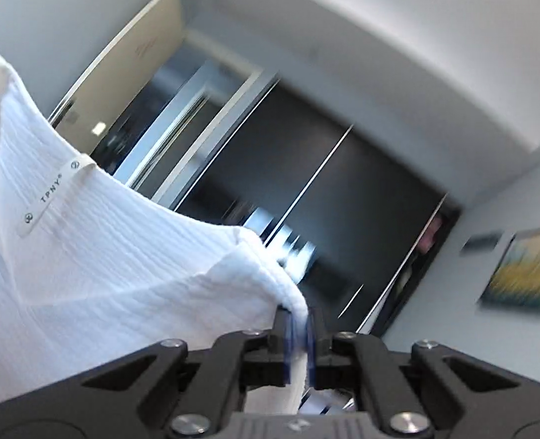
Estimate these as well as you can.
The distance between the lens and the point at [389, 299] is 2.52 m.
In the comparison between the point at [432, 268] and the point at [381, 66], the closer to the camera is the point at [381, 66].
The point at [432, 268] lies at a distance from the point at [395, 164] of about 0.81 m.
